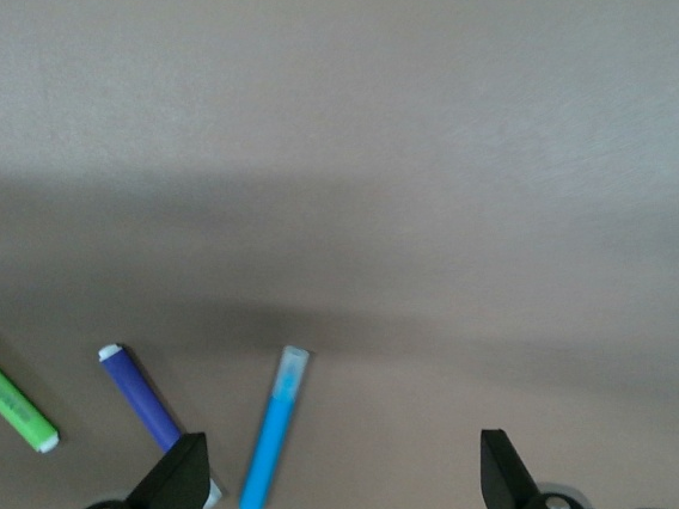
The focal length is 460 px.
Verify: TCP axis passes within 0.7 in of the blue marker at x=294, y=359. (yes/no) no
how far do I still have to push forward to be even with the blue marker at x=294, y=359 approximately 14.0 cm
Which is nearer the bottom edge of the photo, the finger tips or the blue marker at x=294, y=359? the finger tips
